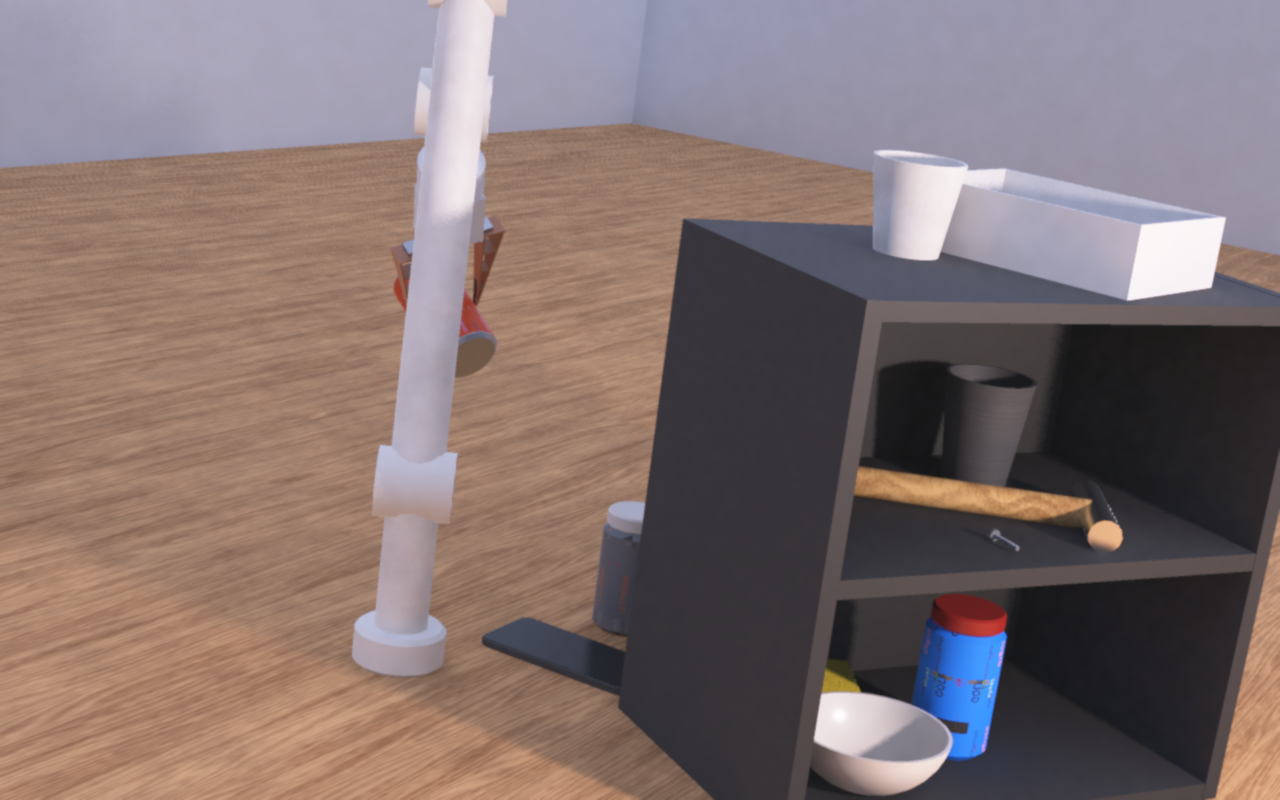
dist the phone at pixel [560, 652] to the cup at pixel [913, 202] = 2 feet
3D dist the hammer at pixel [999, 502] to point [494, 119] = 12 feet
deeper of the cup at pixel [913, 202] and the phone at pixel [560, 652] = The phone
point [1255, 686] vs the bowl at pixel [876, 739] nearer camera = The bowl at pixel [876, 739]
